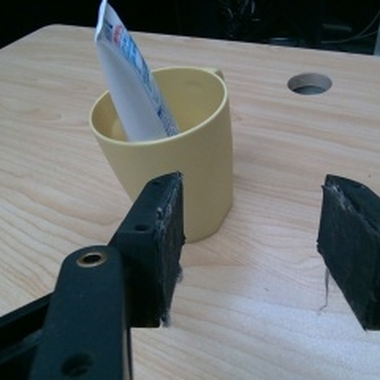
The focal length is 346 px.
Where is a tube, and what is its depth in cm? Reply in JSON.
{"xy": [130, 81], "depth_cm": 16.0}
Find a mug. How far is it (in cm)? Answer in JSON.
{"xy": [170, 154], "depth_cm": 18.7}
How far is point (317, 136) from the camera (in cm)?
32.5
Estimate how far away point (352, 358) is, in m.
0.19
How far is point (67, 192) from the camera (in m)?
0.32
